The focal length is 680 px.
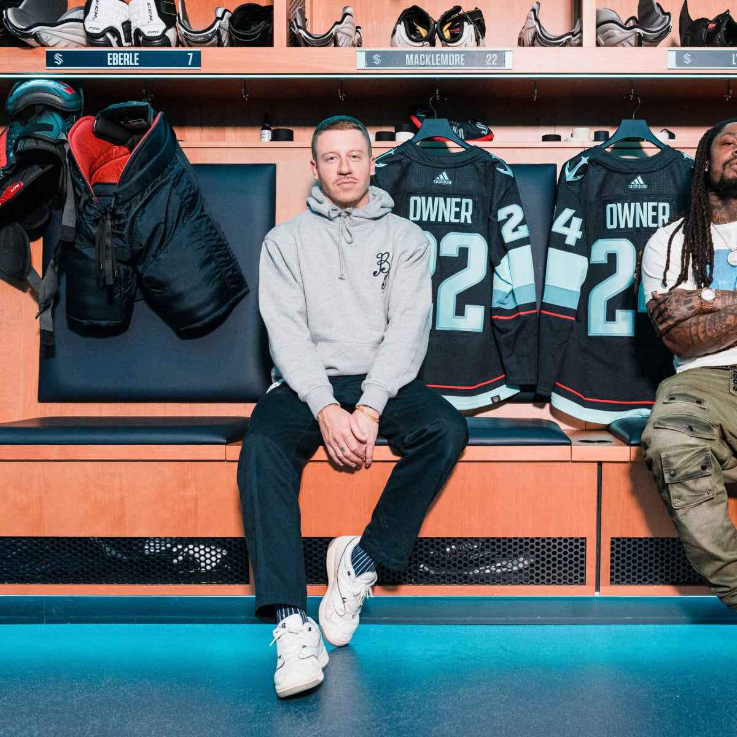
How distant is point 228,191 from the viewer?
84.6 inches

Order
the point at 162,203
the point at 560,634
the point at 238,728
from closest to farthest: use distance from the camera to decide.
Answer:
the point at 238,728, the point at 560,634, the point at 162,203

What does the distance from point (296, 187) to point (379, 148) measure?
0.96ft

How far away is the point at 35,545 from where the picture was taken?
5.45 ft

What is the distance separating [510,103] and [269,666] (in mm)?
1997

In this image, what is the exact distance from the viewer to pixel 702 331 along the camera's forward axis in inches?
60.8

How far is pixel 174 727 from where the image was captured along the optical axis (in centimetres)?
115

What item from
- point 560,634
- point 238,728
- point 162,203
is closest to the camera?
point 238,728

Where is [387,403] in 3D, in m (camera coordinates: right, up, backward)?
(0.04, -0.08, -1.61)

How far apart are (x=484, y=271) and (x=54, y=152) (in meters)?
1.31

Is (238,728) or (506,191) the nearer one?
(238,728)

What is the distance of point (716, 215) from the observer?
1.74 m

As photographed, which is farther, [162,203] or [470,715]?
[162,203]

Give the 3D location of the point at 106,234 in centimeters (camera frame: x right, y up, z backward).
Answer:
(-74, 38, -193)

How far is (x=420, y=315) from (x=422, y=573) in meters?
0.62

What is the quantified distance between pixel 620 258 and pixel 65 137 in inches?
67.0

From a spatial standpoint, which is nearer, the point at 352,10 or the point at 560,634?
the point at 560,634

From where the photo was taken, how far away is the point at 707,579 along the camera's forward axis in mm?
1379

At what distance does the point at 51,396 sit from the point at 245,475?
1029mm

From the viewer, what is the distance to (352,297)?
170cm

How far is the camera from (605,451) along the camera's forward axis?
5.27 ft

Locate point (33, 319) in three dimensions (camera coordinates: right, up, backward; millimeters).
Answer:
(-1072, 156, -2174)

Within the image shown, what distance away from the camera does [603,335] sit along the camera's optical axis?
2045mm
